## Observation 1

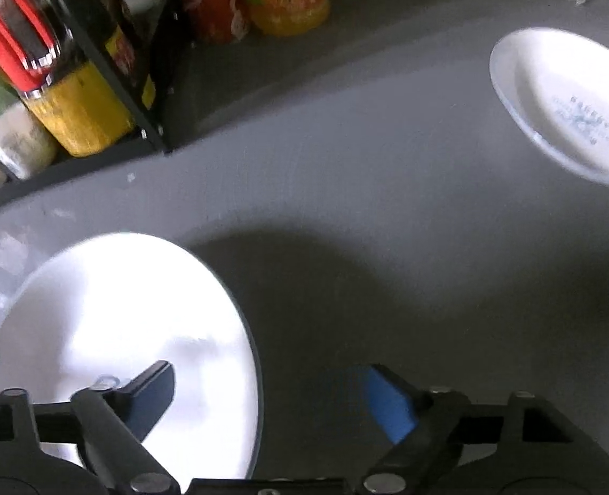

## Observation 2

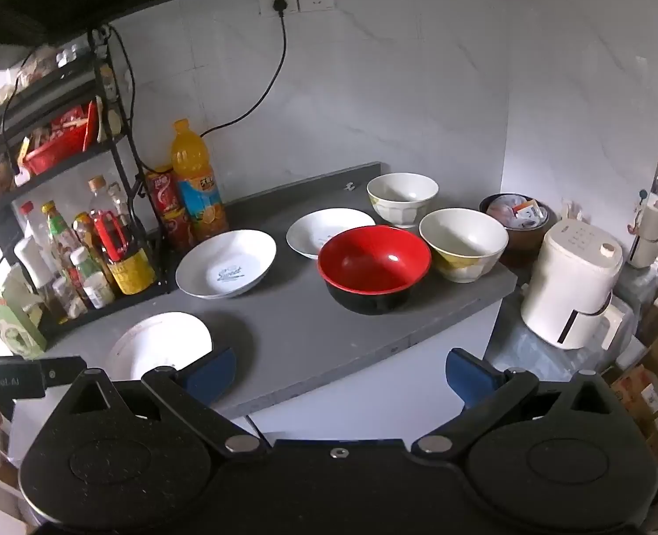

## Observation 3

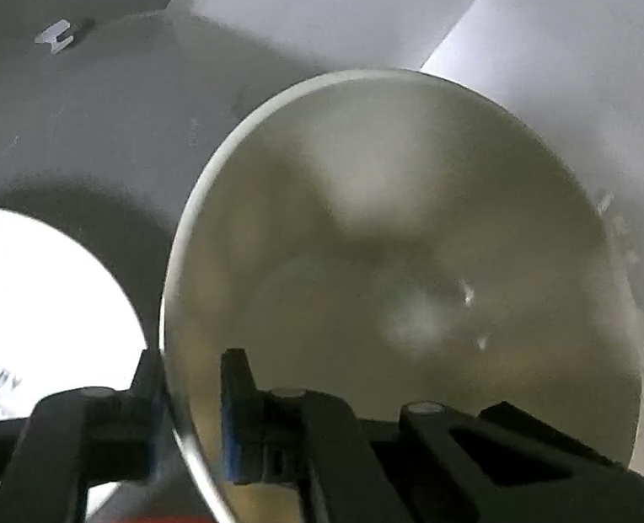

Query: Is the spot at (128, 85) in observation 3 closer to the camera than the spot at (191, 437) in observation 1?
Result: Nope
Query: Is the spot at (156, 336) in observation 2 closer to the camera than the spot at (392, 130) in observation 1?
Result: Nope
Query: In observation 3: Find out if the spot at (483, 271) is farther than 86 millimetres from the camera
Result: Yep
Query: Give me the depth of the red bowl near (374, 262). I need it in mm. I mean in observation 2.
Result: About 536 millimetres
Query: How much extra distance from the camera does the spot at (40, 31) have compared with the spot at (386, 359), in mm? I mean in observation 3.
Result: About 176 millimetres
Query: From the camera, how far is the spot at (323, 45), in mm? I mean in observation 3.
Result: About 698 millimetres
